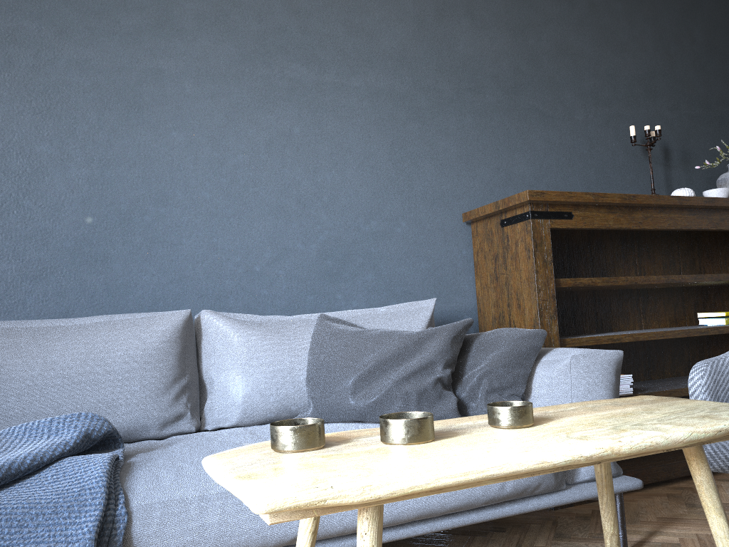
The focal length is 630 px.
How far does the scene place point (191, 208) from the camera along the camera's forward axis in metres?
2.30

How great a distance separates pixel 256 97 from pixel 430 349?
1.25m

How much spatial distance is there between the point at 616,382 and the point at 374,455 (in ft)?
4.41

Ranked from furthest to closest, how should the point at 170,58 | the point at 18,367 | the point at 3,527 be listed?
the point at 170,58 → the point at 18,367 → the point at 3,527

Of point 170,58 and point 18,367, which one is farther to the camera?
point 170,58

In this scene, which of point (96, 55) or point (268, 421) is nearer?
point (268, 421)

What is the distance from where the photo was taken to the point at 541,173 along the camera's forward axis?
295 centimetres

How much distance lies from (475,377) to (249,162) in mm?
1189

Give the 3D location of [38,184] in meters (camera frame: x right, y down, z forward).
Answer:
(-1.09, -0.33, 2.11)

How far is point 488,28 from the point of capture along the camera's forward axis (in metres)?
2.90

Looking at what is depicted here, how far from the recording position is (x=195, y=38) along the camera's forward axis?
7.74 feet

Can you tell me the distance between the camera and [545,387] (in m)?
1.85

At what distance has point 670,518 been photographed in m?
2.12

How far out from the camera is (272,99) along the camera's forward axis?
246 centimetres

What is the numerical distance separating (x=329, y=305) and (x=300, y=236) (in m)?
0.29

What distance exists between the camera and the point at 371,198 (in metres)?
2.59

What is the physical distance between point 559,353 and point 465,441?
1220 mm

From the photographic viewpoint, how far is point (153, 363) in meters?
1.85

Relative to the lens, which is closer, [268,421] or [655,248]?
[268,421]

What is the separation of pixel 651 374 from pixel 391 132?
1.71 meters

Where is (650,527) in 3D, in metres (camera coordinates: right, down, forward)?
(0.93, 0.79, 2.05)

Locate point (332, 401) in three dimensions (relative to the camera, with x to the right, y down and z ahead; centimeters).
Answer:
(-9, 34, 182)

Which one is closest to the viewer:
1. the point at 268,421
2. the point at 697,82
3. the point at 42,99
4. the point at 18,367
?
the point at 18,367
